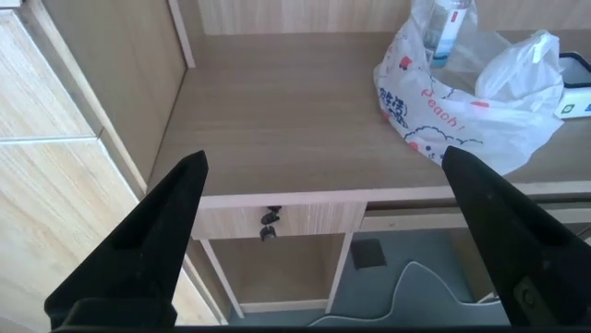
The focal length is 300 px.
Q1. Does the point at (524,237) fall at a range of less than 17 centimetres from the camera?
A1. Yes

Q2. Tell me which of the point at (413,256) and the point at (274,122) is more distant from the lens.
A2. The point at (413,256)

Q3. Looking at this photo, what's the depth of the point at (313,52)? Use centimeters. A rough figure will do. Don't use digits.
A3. Sixty-six centimetres

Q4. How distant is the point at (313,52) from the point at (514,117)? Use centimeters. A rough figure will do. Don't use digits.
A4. Forty-one centimetres

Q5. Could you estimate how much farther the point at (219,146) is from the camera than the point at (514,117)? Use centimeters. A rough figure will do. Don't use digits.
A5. Ten centimetres

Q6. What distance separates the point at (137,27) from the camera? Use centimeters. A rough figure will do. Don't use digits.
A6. Forty-one centimetres

